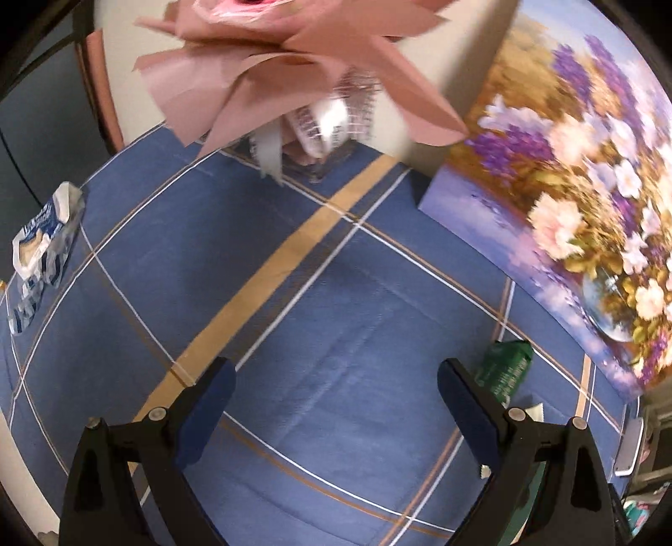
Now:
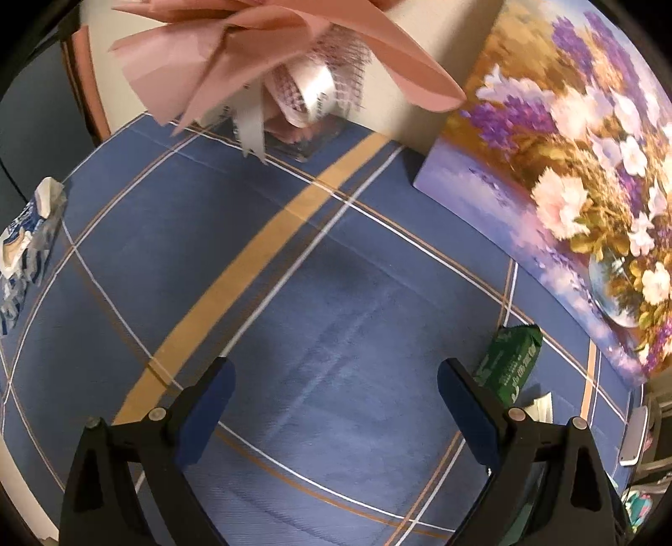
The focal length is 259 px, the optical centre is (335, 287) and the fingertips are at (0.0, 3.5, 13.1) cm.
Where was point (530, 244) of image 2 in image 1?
[526, 264]
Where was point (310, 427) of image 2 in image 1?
[318, 428]
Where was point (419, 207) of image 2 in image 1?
[424, 229]
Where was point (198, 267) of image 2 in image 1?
[218, 281]
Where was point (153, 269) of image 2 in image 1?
[173, 279]
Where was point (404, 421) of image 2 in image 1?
[404, 424]
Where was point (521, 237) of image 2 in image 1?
[518, 257]
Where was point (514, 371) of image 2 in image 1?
[505, 382]
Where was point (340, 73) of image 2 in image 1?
[353, 104]
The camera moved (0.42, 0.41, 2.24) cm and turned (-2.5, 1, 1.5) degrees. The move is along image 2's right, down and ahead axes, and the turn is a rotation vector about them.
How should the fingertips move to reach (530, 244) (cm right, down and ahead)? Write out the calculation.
Match in image 1: (526, 264)
Lens distortion: too large to triangulate
Depth by eye ≈ 22.9 cm
Right of the camera ≈ 22.2 cm
Down from the camera ≈ -4.9 cm
From the fingertips = (right, down, depth) - fingertips = (22.2, -4.9, 22.9) - (0.0, 3.5, 13.1) = (22.2, -8.4, 9.8) cm
Is that point where the fingertips would close? no
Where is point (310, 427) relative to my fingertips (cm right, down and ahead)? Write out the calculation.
Match in image 1: (318, 428)
Lens distortion: too large to triangulate
Depth by eye ≈ 16.1 cm
Right of the camera ≈ -1.7 cm
Down from the camera ≈ 9.8 cm
From the fingertips = (right, down, depth) - fingertips = (-1.7, 9.8, 16.1) - (0.0, 3.5, 13.1) = (-1.7, 6.3, 3.0) cm
Is that point where the fingertips would close? no
